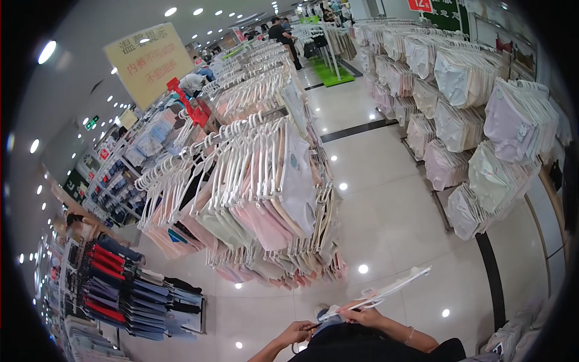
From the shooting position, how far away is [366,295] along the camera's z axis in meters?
0.379

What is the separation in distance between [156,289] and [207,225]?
968mm

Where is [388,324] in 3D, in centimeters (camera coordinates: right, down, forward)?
(19.7, 28.0, 26.4)

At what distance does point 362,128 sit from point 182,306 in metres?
2.551

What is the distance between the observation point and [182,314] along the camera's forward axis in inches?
38.81

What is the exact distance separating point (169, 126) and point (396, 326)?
2235mm

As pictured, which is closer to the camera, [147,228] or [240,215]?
[240,215]

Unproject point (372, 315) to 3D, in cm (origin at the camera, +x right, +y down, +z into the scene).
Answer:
(16.1, 25.7, 28.2)

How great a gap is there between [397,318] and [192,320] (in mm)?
1578

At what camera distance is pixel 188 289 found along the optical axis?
3.830 ft

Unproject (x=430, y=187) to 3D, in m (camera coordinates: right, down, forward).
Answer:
(1.152, -0.001, 1.239)

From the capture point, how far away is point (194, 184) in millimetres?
422

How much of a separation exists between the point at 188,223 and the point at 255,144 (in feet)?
0.793

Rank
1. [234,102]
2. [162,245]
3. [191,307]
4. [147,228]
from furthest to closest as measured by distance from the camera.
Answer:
[191,307]
[234,102]
[162,245]
[147,228]

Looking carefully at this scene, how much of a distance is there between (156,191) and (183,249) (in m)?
0.199

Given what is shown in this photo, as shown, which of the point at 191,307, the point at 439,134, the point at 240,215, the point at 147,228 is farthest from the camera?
the point at 191,307

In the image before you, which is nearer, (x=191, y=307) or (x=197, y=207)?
(x=197, y=207)

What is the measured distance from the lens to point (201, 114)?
1.560 ft

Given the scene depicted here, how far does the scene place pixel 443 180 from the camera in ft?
3.052

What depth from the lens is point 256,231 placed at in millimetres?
356

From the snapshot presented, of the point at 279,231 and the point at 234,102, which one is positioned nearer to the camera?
the point at 279,231

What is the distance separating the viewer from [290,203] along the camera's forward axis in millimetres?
366

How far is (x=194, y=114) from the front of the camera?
1.520 ft
